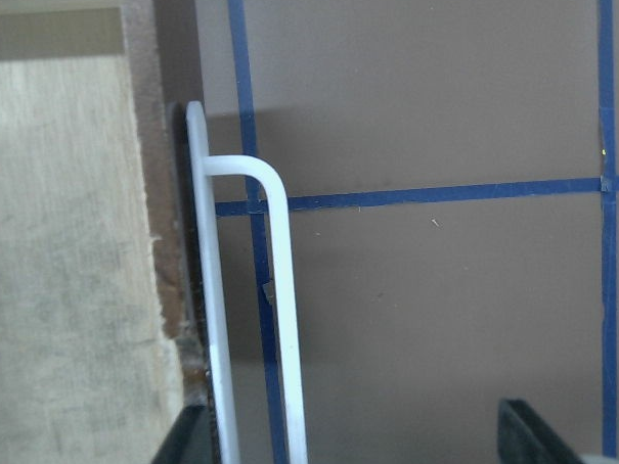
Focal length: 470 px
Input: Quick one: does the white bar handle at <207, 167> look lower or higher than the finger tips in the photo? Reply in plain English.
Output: The white bar handle at <207, 167> is higher in the photo.
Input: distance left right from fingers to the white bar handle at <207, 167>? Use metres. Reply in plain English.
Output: Measured left/right from the fingertips, the white bar handle at <207, 167> sits 0.048 metres to the left.
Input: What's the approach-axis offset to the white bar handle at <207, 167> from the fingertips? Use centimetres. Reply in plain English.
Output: Only counting the approach direction, the white bar handle at <207, 167> is forward of the fingertip plane by 0.5 centimetres.
